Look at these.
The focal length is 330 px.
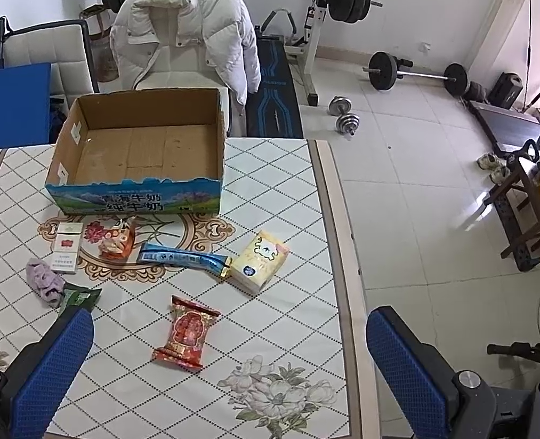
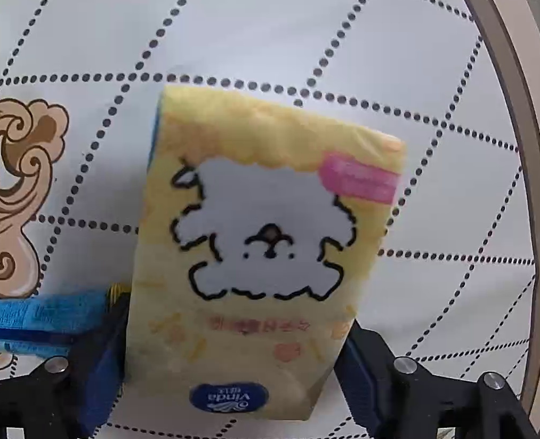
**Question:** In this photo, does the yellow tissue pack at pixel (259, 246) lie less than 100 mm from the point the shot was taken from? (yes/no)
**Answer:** yes

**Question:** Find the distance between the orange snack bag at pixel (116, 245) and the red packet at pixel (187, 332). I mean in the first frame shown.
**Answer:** 196 mm

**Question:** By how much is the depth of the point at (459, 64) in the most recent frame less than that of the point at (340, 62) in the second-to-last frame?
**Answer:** 2179 mm

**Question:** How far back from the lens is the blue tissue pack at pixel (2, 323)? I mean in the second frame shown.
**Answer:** 105 mm

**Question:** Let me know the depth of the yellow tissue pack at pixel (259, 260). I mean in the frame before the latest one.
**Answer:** 557 mm

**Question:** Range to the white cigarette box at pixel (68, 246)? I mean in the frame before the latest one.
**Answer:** 545 mm

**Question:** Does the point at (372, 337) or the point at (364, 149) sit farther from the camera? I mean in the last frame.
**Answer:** the point at (372, 337)

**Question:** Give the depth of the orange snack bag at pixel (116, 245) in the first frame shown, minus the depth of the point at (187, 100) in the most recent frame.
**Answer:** 469 mm

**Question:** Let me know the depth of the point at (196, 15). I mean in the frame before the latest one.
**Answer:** 1085 mm

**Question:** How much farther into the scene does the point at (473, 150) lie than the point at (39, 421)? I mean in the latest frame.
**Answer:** 81 mm

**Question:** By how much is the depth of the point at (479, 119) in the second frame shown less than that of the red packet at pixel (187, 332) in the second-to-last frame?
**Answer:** 370 mm

